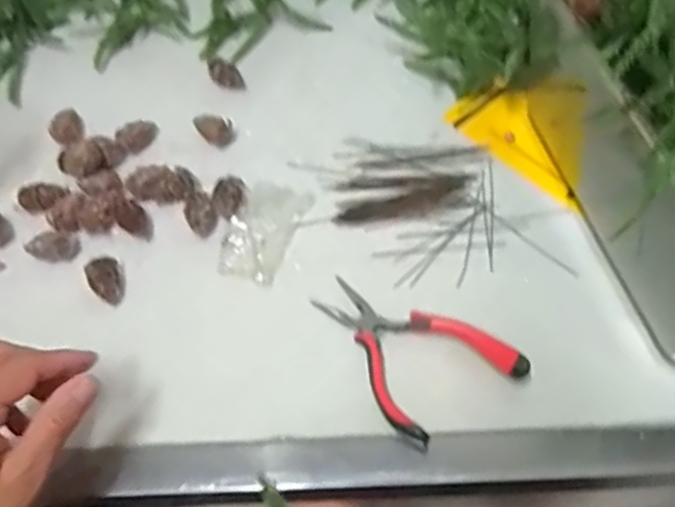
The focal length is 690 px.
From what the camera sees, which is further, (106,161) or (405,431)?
(106,161)

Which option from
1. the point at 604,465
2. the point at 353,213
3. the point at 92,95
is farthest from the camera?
the point at 92,95

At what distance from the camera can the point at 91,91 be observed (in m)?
0.650

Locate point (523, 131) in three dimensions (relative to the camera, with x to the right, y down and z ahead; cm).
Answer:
(15.6, -10.2, 57.4)

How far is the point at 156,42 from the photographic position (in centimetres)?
68.4

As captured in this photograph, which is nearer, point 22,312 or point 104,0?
point 22,312

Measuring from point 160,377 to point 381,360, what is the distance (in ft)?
0.495

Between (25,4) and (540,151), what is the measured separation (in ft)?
1.686

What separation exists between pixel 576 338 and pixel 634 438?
0.241 feet

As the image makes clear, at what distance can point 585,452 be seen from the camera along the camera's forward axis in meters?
0.422

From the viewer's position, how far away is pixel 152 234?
0.537m

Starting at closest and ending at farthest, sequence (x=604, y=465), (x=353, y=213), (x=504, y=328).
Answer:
(x=604, y=465), (x=504, y=328), (x=353, y=213)

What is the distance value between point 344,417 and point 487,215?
19.7 centimetres

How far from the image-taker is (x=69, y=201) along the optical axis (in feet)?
1.776

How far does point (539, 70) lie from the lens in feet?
1.959

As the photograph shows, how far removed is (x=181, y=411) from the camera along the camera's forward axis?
457mm

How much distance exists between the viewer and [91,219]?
535 millimetres

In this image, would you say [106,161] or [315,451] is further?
[106,161]

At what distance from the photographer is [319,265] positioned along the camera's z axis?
508 millimetres

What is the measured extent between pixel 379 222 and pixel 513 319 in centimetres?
12.6

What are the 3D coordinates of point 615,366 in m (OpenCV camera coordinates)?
(0.182, 0.074, 0.448)

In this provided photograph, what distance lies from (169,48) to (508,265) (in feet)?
1.312

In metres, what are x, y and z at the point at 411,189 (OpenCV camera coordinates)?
(0.060, -0.051, 0.549)
